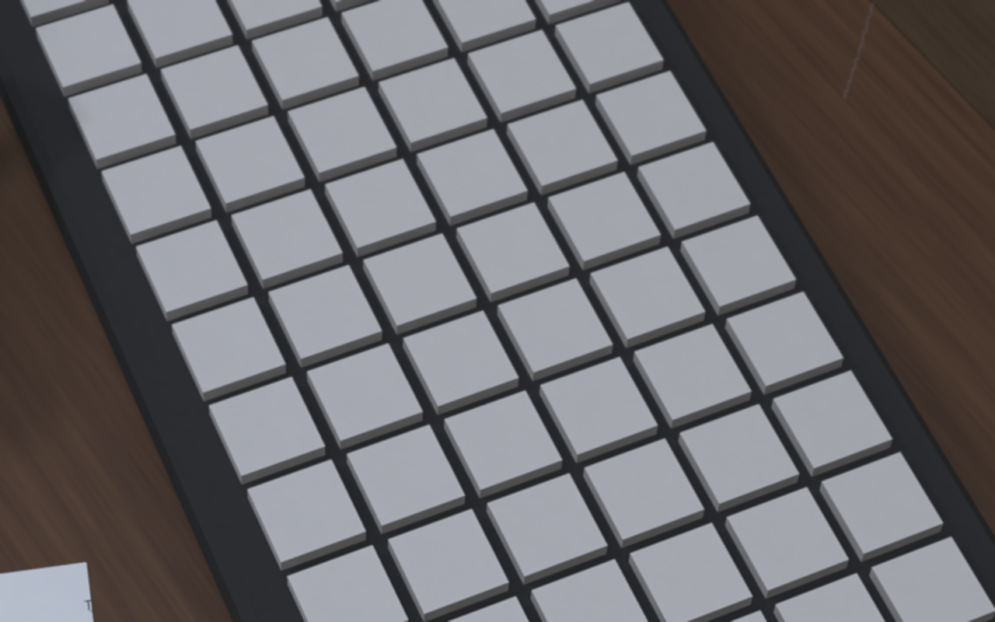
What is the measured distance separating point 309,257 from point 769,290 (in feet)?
0.283

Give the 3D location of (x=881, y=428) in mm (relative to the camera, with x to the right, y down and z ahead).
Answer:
(69, 21, 532)

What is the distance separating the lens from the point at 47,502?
0.536m

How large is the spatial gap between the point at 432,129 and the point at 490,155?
1.3 centimetres

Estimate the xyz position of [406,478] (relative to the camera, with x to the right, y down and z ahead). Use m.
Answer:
(-0.016, 0.030, 0.522)

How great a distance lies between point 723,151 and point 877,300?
4.1cm

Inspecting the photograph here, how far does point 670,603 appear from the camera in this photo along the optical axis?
0.510 m

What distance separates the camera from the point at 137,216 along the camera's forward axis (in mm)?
552

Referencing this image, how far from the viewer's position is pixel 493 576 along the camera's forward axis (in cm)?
51.2

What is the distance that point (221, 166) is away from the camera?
55.9 centimetres

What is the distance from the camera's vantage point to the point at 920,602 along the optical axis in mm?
512

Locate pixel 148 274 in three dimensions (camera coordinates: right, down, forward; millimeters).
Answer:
(-65, -7, 546)

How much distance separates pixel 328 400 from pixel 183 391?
0.088 feet

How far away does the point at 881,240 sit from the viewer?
1.892 feet

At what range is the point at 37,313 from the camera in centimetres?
55.9

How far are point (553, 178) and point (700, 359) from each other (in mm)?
49

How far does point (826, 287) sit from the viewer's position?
1.813 feet

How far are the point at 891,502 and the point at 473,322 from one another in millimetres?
83
